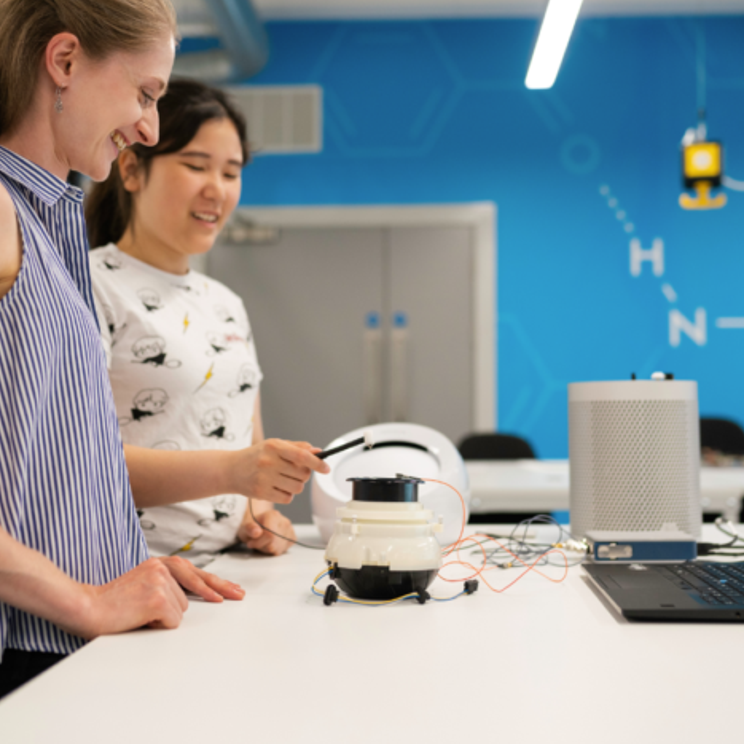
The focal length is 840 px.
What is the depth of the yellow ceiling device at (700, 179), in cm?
379.3
